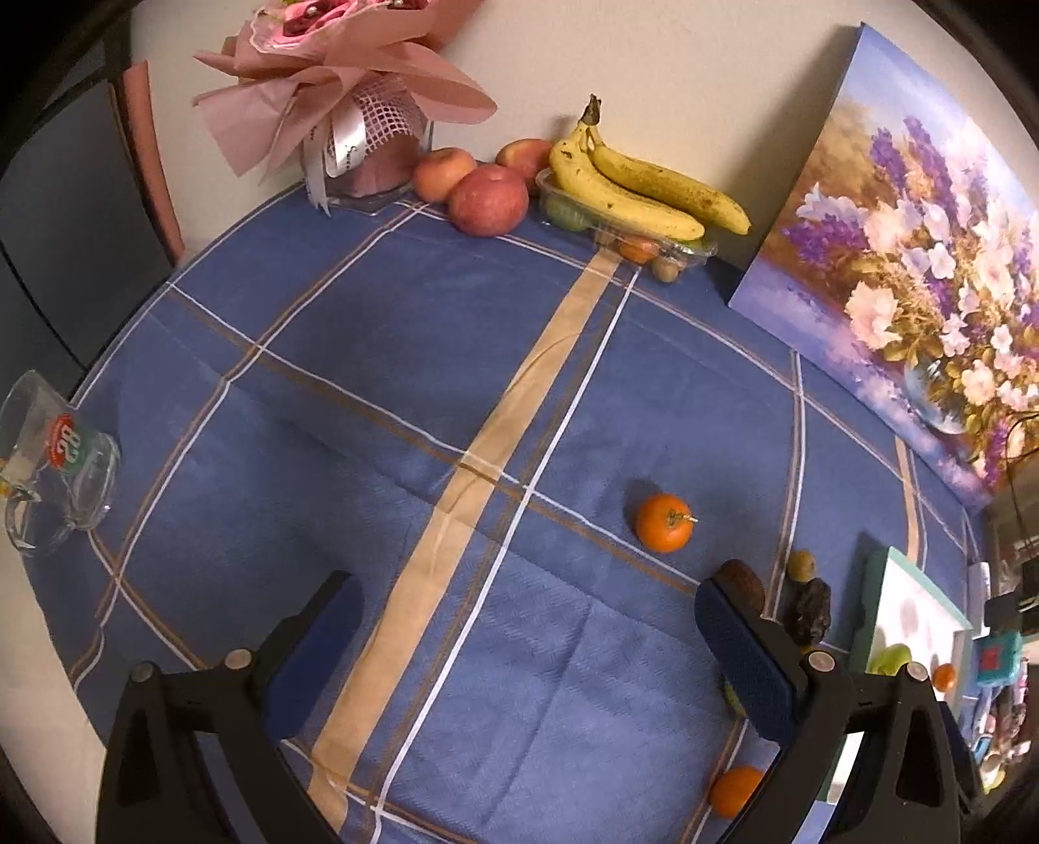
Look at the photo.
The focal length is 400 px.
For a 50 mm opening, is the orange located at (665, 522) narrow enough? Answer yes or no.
yes
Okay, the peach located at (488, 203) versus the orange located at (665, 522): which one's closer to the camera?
the orange
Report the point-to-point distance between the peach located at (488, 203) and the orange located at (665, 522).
approximately 300 mm
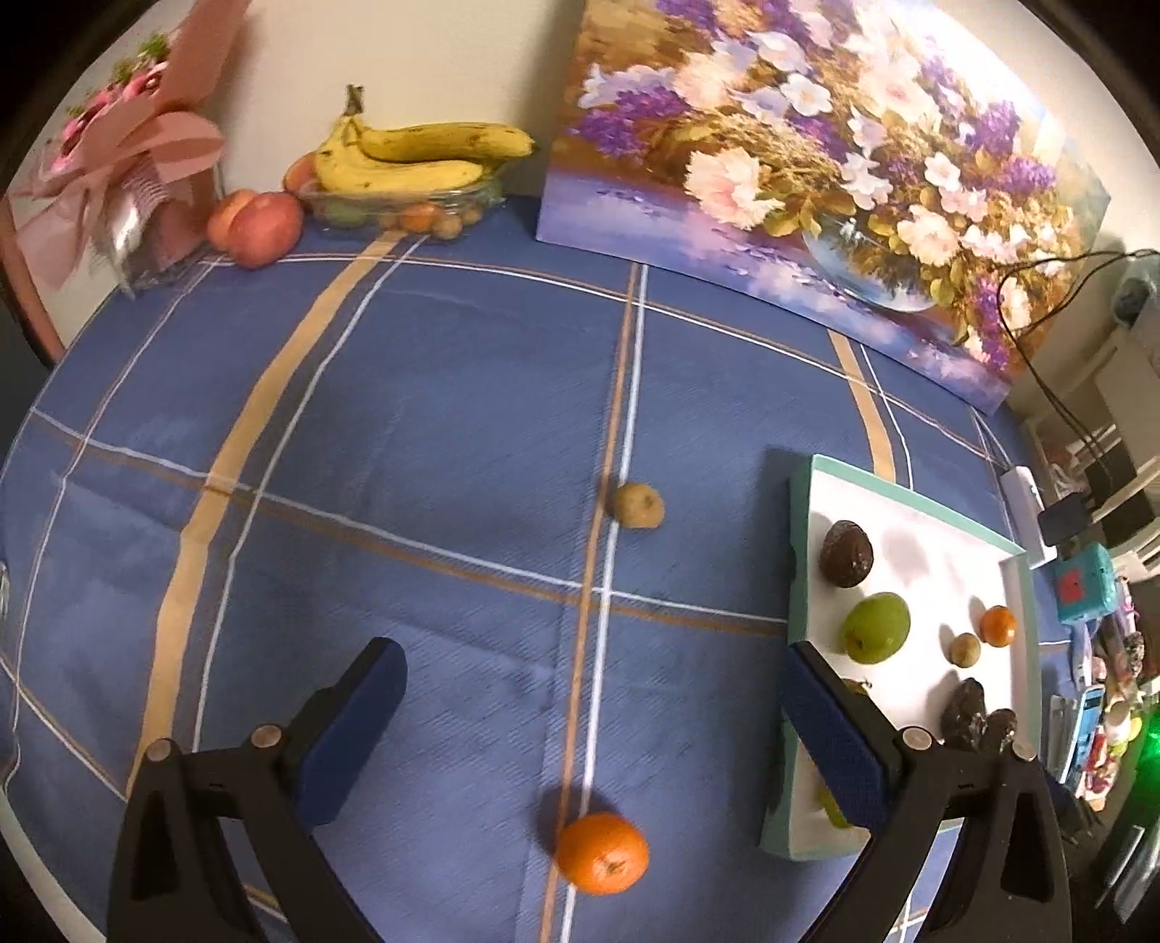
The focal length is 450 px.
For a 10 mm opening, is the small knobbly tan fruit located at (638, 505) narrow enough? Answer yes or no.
no
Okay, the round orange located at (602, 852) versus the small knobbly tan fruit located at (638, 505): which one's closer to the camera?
the round orange
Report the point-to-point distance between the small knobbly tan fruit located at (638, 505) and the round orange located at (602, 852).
approximately 160 mm
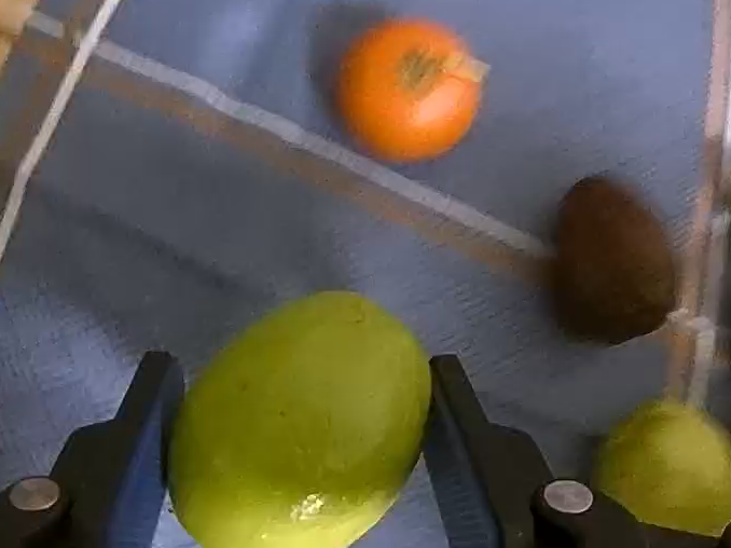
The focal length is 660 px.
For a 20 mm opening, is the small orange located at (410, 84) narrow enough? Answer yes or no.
no
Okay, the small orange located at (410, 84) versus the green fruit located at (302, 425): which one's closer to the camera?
the green fruit
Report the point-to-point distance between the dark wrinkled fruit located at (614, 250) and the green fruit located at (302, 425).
approximately 93 mm
